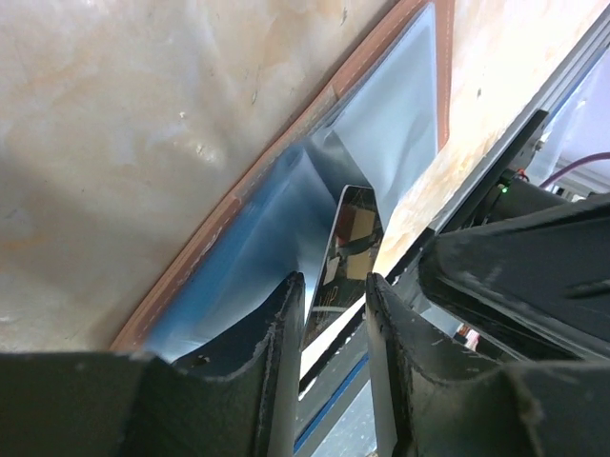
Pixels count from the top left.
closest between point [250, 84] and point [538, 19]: point [250, 84]
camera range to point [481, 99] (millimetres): 235
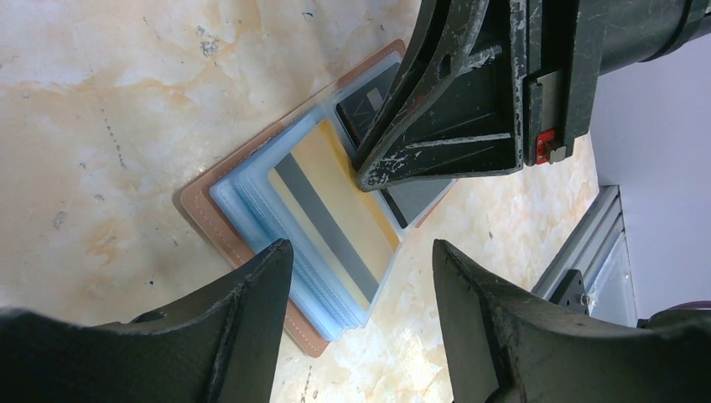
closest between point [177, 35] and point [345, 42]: point [177, 35]
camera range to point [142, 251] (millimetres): 135
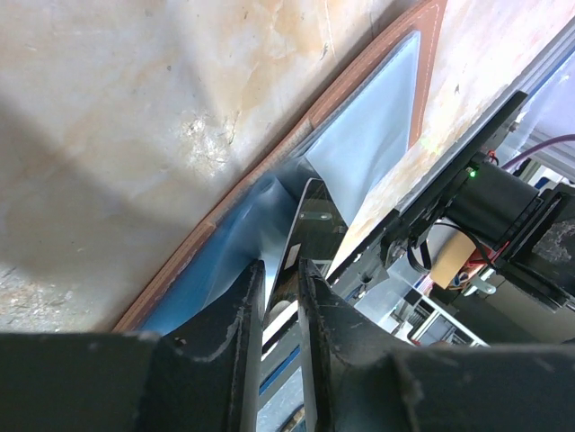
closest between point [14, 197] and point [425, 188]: point [14, 197]
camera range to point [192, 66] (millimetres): 79
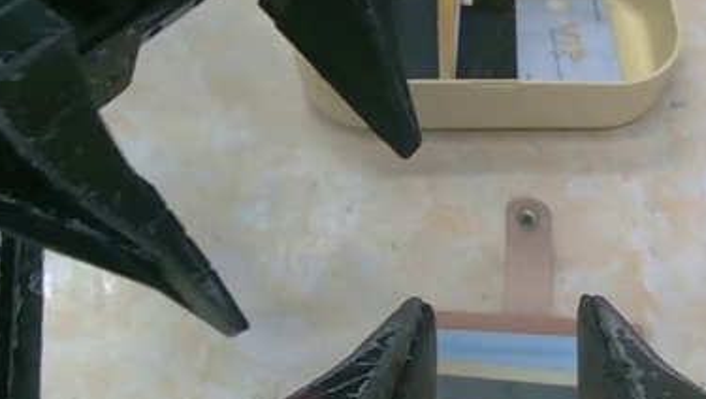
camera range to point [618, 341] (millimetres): 114
